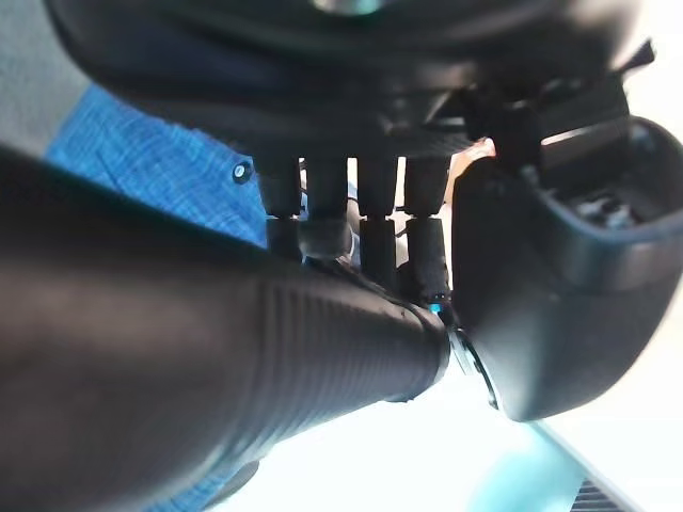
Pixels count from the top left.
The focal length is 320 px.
From the surface at [248, 416] to the surface at [338, 308] it is 3 centimeters.
From where the picture was taken, the surface at [248, 416] is about 7 centimeters away.
Between the surface at [241, 294] and the surface at [269, 243], the one that comes first in depth is the surface at [241, 294].
The estimated depth of the surface at [338, 308] from the camera is 8 centimeters.
The distance between the lens and the surface at [192, 413] is 6 centimeters.
The distance between the lens and the surface at [411, 266] is 13 centimeters.
The Euclidean distance from the surface at [269, 243] to the surface at [411, 266] measures 6 centimeters.
The depth at the surface at [530, 274] is 6 centimeters.
